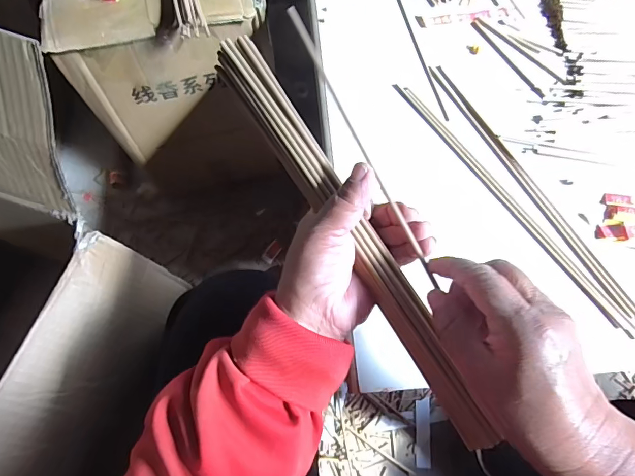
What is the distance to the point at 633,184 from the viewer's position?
408 mm

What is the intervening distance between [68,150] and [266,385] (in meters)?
0.867

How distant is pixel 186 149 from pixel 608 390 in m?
0.946

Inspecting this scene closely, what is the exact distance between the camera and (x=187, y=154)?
0.831 m

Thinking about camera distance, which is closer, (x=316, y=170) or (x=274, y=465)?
(x=274, y=465)

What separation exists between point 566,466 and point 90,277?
15.24 inches

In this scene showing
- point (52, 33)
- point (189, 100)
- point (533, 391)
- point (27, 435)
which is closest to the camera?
point (533, 391)

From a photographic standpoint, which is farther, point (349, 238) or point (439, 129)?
point (439, 129)

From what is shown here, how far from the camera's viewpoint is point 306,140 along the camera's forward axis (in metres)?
0.281

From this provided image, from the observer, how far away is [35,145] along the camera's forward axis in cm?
33.2

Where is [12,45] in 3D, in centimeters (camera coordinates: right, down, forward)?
(-21.9, -13.8, 29.2)

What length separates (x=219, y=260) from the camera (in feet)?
2.640

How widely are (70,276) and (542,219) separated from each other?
17.57 inches

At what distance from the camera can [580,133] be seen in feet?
1.396

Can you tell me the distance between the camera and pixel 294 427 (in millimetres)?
245

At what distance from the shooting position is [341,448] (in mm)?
697

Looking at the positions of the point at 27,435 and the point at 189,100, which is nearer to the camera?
the point at 27,435

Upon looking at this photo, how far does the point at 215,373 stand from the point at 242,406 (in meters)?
0.028

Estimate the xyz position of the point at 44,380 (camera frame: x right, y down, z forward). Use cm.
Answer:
(-23.7, 12.4, 35.2)

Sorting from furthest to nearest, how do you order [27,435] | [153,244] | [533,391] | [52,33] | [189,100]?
[153,244] → [189,100] → [52,33] → [27,435] → [533,391]

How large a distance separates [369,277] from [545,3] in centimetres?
46.1

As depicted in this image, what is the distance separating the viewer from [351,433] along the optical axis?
0.710 meters

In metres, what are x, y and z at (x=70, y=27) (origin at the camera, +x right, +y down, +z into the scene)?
(-0.300, -0.256, 0.492)
